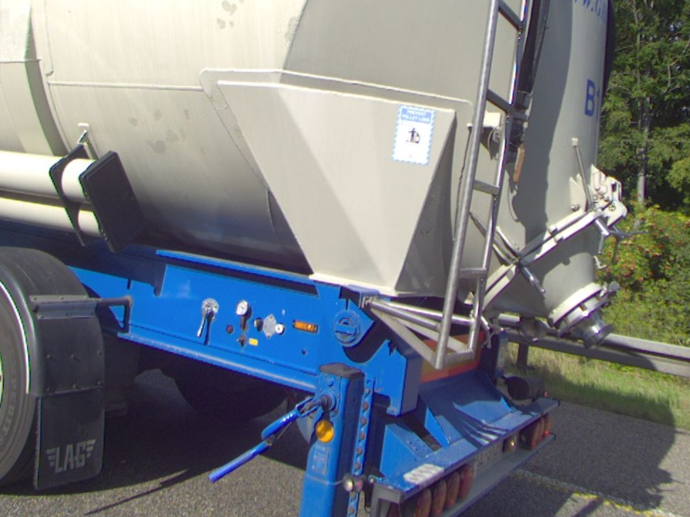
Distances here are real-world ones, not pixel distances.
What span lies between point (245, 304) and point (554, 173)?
58.8 inches

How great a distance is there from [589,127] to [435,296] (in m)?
0.91

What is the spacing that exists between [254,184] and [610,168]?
150 cm

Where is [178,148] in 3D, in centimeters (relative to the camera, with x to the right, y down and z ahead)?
(-75, -48, 328)

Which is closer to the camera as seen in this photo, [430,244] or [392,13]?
[392,13]

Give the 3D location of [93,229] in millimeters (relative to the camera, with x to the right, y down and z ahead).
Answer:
(-1205, -133, 3469)

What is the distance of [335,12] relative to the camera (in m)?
2.64

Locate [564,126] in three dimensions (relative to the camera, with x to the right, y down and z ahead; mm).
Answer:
(833, -488, 2866)

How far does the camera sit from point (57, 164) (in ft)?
11.3

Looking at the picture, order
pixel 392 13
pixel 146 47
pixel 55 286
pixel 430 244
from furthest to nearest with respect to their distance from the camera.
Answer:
pixel 55 286, pixel 146 47, pixel 430 244, pixel 392 13

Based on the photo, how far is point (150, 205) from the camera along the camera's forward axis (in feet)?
11.1

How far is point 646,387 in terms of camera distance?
33.5ft

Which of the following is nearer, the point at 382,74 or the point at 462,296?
the point at 382,74

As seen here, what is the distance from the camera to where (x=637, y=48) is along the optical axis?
3243mm

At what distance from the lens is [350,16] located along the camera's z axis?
8.70 feet

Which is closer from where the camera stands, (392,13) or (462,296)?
(392,13)

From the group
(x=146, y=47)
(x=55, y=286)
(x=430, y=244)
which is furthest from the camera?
(x=55, y=286)

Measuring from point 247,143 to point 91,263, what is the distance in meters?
1.43

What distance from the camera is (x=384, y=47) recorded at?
8.87 ft

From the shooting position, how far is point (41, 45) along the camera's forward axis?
3329 millimetres

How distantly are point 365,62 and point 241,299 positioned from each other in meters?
1.31

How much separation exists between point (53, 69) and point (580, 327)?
2634 millimetres

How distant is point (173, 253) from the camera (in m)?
3.69
